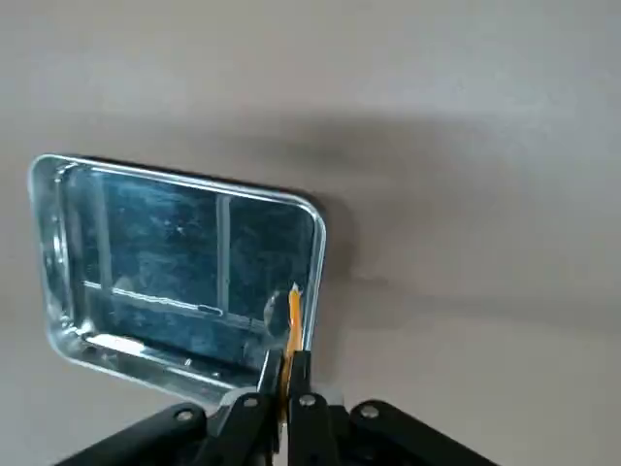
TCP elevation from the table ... 5.6 inches
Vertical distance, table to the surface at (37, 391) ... 0.0 inches
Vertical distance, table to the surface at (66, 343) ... 0.7 inches
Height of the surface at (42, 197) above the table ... 0.7 inches
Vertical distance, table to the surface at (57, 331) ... 0.7 inches
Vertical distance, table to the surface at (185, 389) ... 0.7 inches
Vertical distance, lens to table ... 10.7 inches
